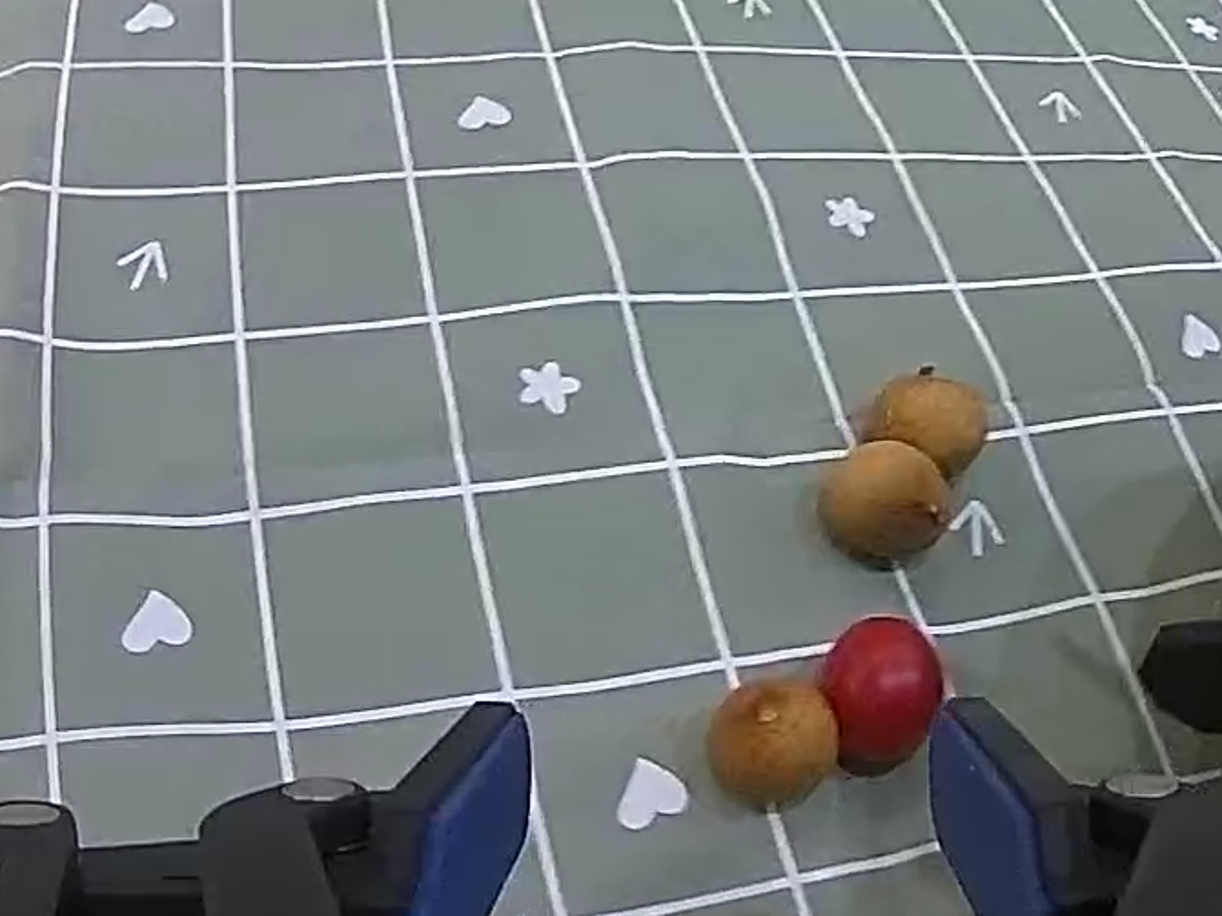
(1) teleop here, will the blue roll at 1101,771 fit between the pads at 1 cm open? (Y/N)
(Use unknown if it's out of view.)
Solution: unknown
(2) At which pixel can you see a small red fruit, and how far away, in centimetres? (Use unknown if it's out of view.)
Solution: 884,691, 26 cm
(3) Does the brown fruit at 771,742 stretch wider than 5 cm? (Y/N)
(Use unknown if it's out of view.)
Solution: N
